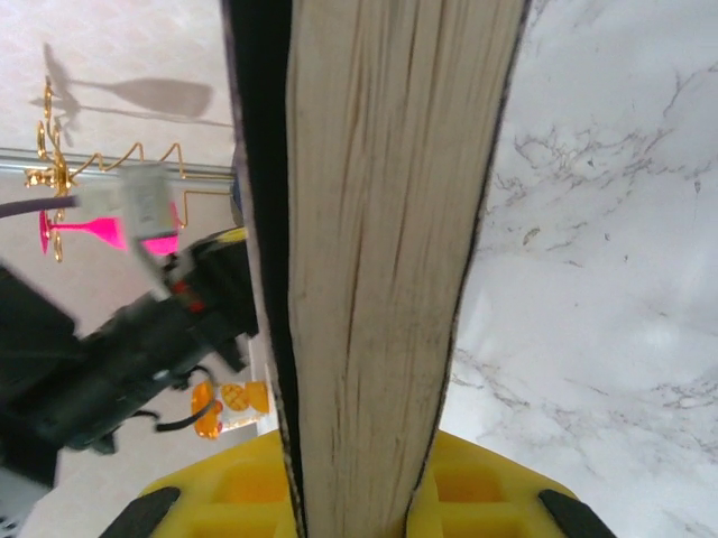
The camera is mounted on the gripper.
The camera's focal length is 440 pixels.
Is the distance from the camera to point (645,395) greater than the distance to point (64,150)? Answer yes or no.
no
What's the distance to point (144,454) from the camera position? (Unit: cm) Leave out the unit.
78.4
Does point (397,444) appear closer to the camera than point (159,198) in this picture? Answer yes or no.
yes
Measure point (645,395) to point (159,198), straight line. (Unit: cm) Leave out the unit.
27.6
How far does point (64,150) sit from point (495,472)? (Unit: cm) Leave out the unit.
94.9
